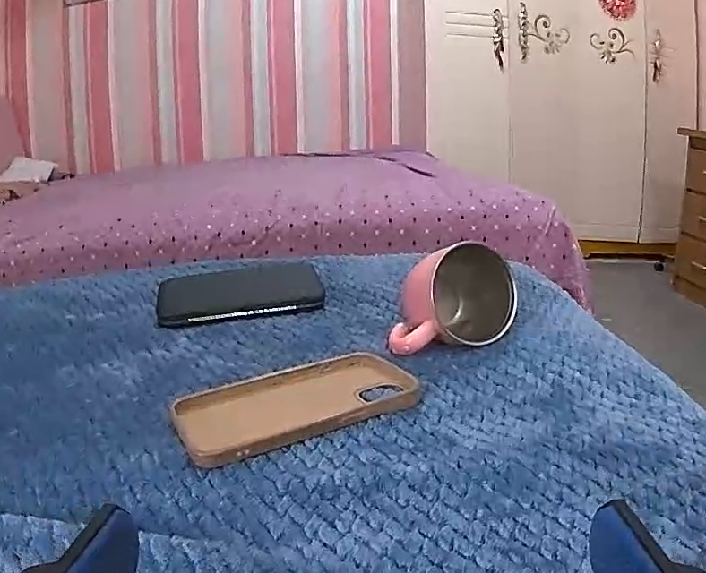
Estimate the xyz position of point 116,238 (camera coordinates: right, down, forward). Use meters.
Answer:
(-0.496, -0.111, 1.092)

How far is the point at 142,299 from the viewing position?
514 mm

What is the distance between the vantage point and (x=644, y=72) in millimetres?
2462

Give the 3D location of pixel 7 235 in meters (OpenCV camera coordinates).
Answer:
(-0.822, -0.145, 1.141)

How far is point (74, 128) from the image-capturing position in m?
2.81

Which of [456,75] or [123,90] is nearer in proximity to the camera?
[456,75]

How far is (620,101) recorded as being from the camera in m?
2.50

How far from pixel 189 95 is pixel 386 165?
1.50 meters

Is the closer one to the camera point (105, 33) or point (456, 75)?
point (456, 75)

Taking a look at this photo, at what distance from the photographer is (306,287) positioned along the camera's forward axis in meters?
0.51

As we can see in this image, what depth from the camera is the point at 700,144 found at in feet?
6.45

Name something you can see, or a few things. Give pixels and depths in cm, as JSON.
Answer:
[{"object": "tipped pink mug", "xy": [460, 308], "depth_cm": 45.4}, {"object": "tan phone case", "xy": [294, 406], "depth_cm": 33.5}, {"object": "black phone", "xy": [240, 303], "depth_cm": 48.2}, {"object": "purple bed", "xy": [200, 223], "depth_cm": 112.6}]

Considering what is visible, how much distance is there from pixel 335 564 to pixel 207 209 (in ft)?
3.50

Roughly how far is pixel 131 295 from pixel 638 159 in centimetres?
276.8

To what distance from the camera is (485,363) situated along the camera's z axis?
1.249ft

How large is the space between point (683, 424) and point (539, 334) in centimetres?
14.2

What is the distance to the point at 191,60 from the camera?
2.79 m

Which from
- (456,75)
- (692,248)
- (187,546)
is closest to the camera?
(187,546)
